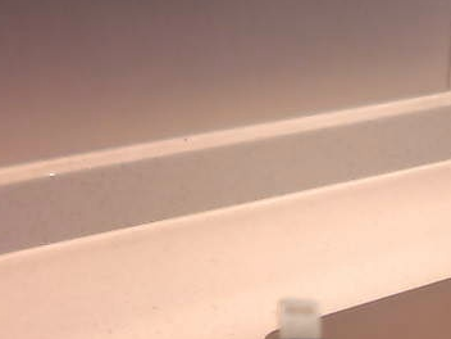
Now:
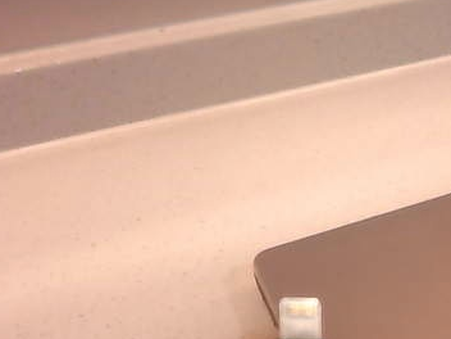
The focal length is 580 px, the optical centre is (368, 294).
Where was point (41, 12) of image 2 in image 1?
[77, 123]
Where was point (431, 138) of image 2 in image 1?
[433, 230]
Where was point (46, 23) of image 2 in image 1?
[81, 133]
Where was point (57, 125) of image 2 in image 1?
[83, 224]
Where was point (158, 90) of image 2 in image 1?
[179, 192]
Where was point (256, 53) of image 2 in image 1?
[271, 159]
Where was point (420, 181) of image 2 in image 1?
[425, 269]
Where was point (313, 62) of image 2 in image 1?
[323, 166]
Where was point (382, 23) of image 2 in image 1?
[386, 132]
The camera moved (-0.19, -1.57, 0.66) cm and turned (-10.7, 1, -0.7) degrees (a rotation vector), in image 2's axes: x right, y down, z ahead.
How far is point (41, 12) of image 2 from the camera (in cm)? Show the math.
Same point in image 1: (77, 123)
Lens distortion: small
Corrected for the turn = (77, 123) rotated by (10.7, -1, 0.7) degrees = (44, -10)
Shift in y = -10 - 12 = -22 px
Pixels from centre = -10 - 294 = -304 px
Depth = (focal length * move down - pixels from centre * move ahead) / shift = (580 * (-1.57) - (-304) * 0.66) / (-22) = (-910.6 - (-200.64)) / (-22) = -709.96 / (-22) = 32.3 cm
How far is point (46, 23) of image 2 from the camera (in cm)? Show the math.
Same point in image 1: (81, 133)
Lens distortion: small
Corrected for the turn = (81, 133) rotated by (10.7, -1, 0.7) degrees = (49, 2)
Shift in y = 2 - 23 = -21 px
Pixels from centre = 2 - 294 = -292 px
Depth = (focal length * move down - pixels from centre * move ahead) / shift = (580 * (-1.57) - (-292) * 0.66) / (-21) = (-910.6 - (-192.72)) / (-21) = -717.88 / (-21) = 34.2 cm
